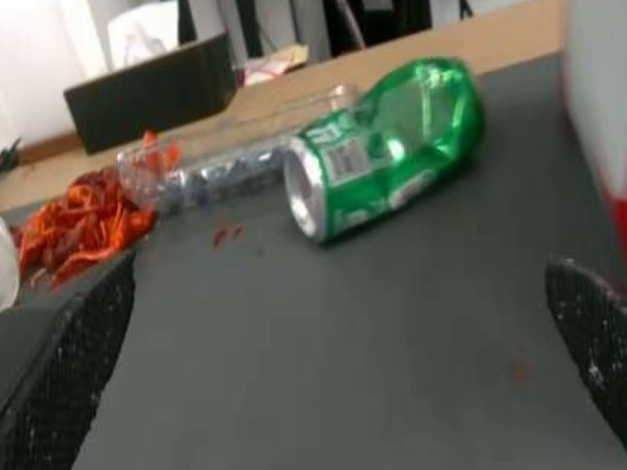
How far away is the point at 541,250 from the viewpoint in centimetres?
27.6

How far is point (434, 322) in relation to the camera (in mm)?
261

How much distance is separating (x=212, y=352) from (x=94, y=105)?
51.5cm

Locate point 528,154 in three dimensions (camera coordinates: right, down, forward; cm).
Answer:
(15.7, -4.4, 36.7)

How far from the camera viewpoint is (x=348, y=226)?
33.5cm

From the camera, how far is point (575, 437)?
187 millimetres

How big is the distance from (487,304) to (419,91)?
0.145 m

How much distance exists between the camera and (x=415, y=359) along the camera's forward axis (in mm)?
245

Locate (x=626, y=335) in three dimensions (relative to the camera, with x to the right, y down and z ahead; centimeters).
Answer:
(5.9, 1.4, 9.5)

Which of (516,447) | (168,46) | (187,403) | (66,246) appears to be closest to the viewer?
(516,447)

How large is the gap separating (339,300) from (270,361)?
0.172ft

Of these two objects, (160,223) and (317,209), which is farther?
(160,223)

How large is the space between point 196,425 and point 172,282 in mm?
137

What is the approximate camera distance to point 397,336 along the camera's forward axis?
0.262 metres

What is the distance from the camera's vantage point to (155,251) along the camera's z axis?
415mm

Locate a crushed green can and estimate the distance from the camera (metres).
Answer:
(386, 147), 0.341 metres

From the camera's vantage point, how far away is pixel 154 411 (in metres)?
0.265

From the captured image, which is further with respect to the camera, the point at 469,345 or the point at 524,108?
the point at 524,108
